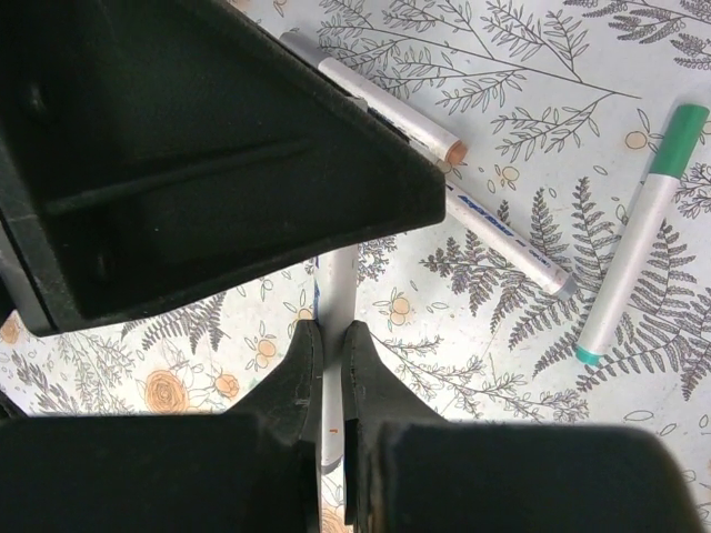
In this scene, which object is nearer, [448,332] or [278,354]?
[448,332]

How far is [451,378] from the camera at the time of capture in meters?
0.27

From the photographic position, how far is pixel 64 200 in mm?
80

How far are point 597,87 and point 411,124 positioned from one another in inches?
3.43

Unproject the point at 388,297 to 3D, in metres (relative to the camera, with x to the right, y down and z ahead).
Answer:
(0.018, 0.017, 0.275)

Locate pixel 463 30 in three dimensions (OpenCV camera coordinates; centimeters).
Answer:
(5.4, -11.9, 24.4)

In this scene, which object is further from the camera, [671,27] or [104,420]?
[671,27]

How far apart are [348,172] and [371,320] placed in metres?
0.19

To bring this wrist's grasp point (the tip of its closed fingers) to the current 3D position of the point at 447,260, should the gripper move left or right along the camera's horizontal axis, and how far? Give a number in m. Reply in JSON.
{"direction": "right", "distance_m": 0.055}

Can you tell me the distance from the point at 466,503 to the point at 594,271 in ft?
0.76

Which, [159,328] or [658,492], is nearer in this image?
[658,492]

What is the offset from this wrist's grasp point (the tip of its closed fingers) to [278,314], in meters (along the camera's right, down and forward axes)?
(-0.043, 0.011, 0.153)

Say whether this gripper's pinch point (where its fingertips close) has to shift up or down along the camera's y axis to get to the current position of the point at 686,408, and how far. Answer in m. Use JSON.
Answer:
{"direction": "down", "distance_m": 0.047}

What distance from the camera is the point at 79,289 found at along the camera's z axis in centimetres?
8.4

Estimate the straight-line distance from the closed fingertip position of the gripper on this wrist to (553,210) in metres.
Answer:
0.14

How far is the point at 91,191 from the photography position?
0.267ft

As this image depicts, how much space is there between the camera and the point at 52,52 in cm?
7.7

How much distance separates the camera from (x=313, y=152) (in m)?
0.10

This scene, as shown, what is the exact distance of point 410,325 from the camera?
0.27m

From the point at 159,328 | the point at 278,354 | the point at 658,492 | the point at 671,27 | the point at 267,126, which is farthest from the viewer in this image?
the point at 159,328

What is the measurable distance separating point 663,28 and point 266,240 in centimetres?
21.6

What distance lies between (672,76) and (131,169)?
0.23 m

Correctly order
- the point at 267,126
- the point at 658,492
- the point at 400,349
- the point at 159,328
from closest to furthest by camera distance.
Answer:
1. the point at 658,492
2. the point at 267,126
3. the point at 400,349
4. the point at 159,328

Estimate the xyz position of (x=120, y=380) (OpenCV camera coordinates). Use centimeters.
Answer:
(-18.0, 8.7, 35.9)

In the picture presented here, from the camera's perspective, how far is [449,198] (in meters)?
0.25

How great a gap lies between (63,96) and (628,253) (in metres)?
0.23

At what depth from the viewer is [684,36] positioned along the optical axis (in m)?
0.21
